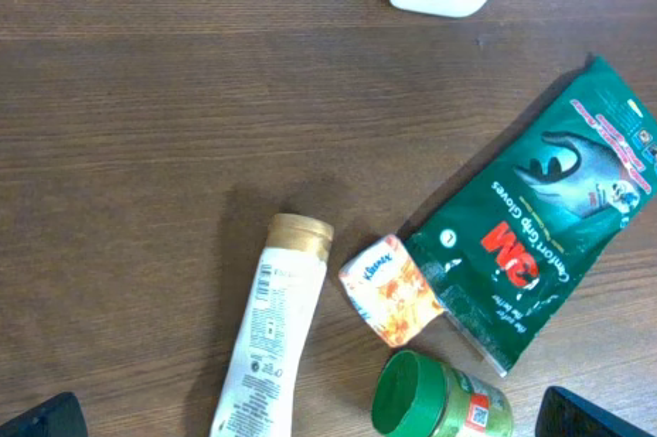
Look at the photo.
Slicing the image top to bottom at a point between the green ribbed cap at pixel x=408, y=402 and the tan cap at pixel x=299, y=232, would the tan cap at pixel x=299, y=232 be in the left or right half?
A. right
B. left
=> B
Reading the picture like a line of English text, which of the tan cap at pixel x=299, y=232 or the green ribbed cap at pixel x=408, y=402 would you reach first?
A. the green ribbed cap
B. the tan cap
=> B
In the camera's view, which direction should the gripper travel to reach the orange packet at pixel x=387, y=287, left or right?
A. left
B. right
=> B
